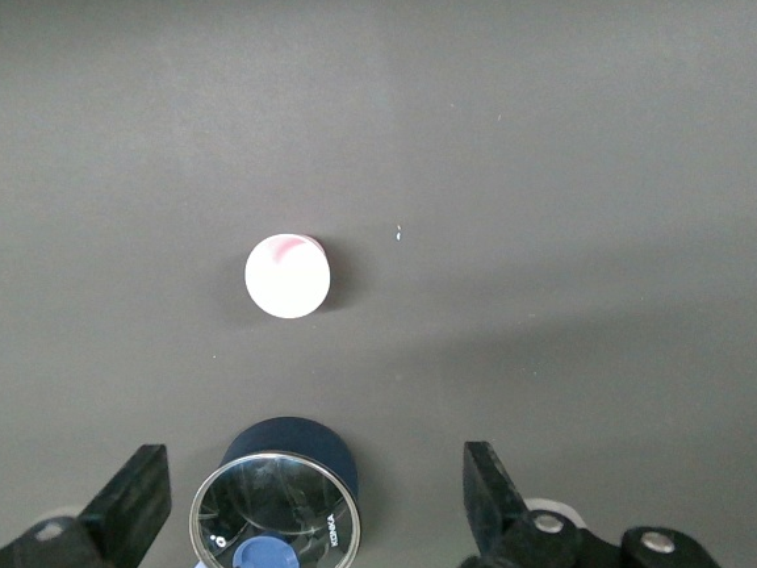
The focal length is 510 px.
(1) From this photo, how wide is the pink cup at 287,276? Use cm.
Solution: The pink cup at 287,276: about 8.0 centimetres.
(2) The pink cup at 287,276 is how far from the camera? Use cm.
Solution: That's 46.8 centimetres.
